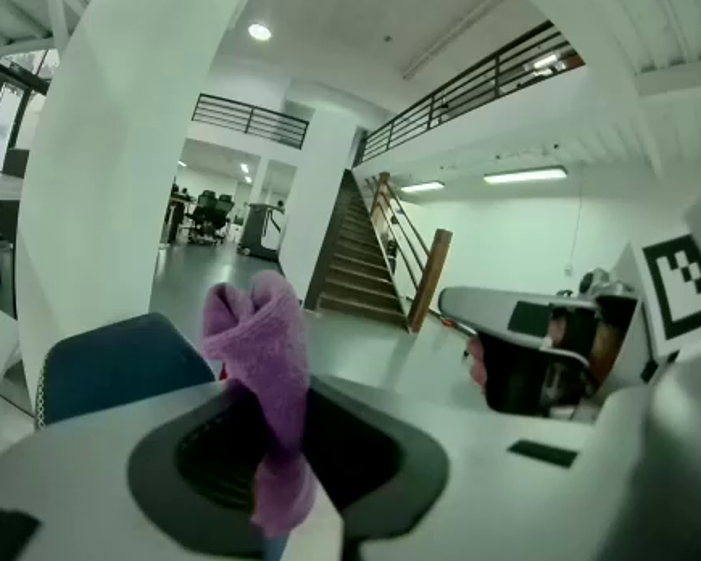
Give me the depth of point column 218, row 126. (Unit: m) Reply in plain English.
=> Depth: 3.945 m.
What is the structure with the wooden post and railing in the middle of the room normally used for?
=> Walking between floors
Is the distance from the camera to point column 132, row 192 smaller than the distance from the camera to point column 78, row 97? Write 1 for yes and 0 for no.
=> 0
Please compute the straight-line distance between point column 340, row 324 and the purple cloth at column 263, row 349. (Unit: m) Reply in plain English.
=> Roughly 2.359 m in a straight line.
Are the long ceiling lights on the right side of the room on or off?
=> The long ceiling lights are on.
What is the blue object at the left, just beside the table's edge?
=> It is the backrest of a blue chair.
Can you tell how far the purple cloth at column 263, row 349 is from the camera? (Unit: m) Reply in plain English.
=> It's roughly 0.088 m from the lens.
